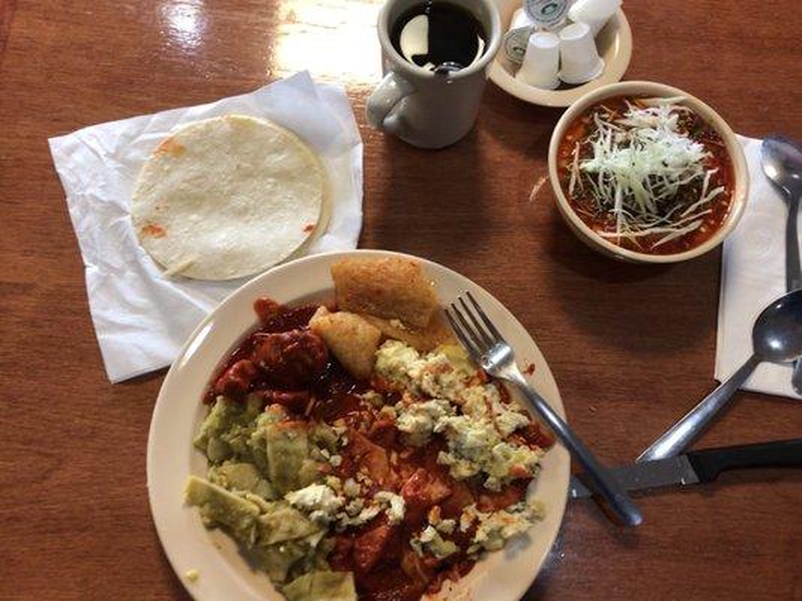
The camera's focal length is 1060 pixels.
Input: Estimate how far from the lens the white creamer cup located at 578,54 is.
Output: That's 716 mm.
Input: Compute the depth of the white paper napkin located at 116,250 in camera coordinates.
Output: Depth: 695 mm.
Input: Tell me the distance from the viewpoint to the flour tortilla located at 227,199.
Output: That's 713 mm.
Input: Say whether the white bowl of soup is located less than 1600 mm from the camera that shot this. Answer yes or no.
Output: yes
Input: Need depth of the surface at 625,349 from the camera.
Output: 691 mm, roughly.
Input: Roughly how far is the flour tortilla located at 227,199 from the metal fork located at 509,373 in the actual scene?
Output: About 225 mm, straight-line.
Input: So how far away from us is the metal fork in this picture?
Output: About 647 mm from the camera.
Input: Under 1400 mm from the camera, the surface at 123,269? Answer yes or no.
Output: yes
